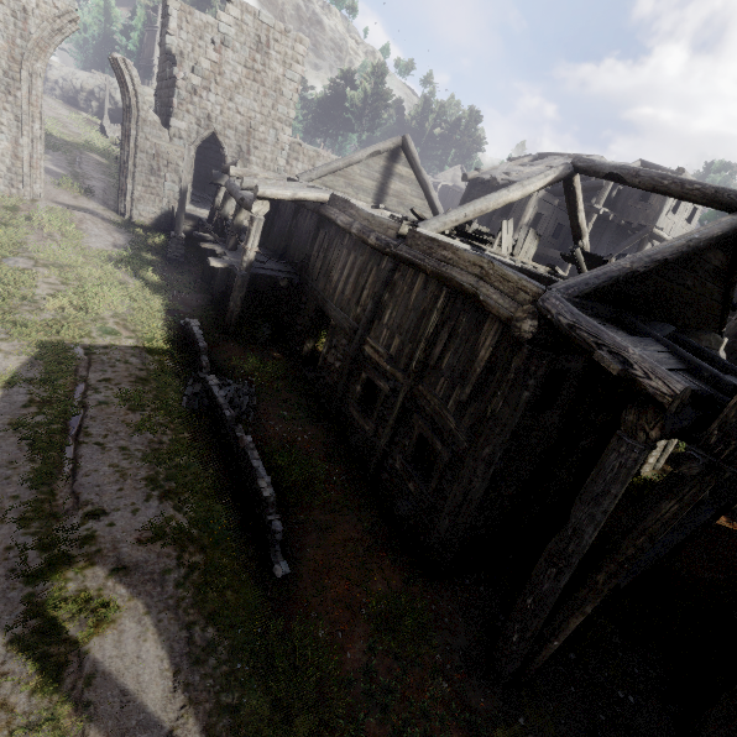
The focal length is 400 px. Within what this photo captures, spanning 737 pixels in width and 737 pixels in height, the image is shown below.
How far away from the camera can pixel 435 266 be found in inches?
344

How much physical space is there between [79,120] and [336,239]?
4149cm

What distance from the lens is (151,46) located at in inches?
1919

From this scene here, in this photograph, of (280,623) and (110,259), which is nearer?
(280,623)

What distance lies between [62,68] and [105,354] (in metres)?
65.9

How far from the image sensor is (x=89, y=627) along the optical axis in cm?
524

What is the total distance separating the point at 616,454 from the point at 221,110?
2353cm

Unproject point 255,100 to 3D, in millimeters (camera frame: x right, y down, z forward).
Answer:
(-5947, -14074, 21102)

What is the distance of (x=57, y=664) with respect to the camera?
486 cm

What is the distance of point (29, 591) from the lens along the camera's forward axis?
17.8ft

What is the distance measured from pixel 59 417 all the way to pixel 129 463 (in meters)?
1.96

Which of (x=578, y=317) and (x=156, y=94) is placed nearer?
(x=578, y=317)

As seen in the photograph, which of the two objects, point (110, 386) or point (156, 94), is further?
point (156, 94)

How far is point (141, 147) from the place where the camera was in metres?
19.5

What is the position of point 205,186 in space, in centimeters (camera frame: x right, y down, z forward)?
(-1080, -1211, 2657)

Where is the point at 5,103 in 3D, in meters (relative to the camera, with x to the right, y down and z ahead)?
(-14.93, -10.91, 16.54)

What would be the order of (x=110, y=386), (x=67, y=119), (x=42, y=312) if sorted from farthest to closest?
(x=67, y=119) > (x=42, y=312) > (x=110, y=386)

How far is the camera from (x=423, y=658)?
6.52 meters

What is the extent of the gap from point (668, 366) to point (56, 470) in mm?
10573

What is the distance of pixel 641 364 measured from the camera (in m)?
5.33

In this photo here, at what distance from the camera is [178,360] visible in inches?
457

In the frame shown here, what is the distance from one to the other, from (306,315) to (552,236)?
20.2m

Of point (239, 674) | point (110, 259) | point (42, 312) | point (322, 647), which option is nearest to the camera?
point (239, 674)
